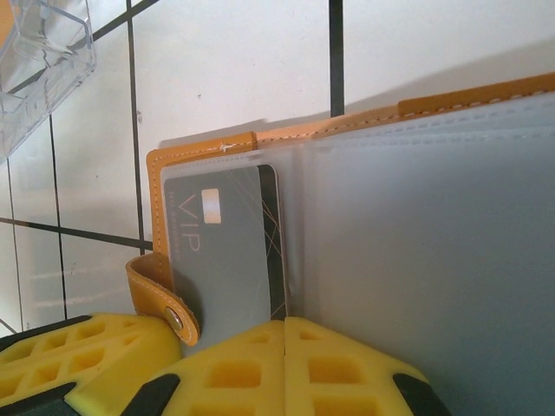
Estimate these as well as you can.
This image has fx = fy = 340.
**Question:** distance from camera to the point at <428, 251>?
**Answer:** 2.9 inches

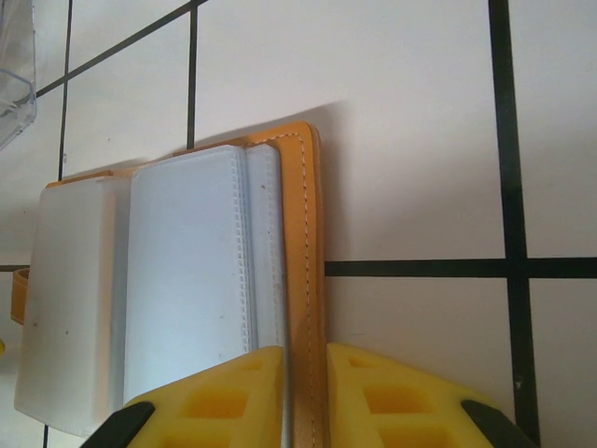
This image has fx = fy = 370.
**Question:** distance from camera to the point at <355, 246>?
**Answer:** 3.7 inches

